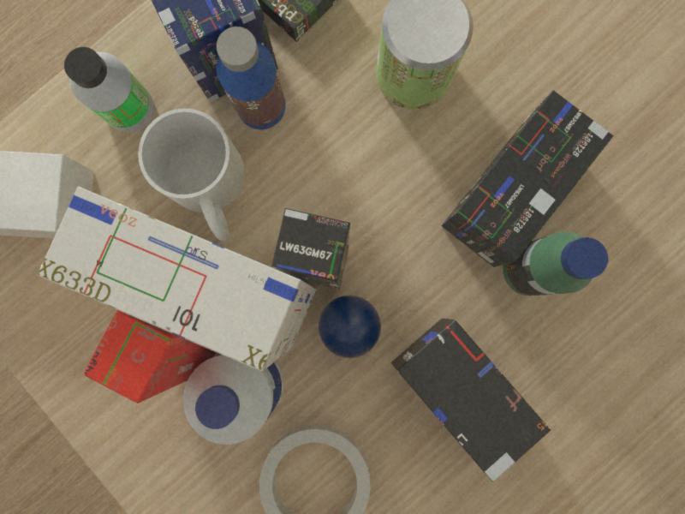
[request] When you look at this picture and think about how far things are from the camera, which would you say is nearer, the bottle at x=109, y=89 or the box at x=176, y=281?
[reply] box
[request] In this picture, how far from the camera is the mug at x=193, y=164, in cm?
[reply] 60.7
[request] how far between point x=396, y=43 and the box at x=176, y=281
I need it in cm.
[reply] 26.5
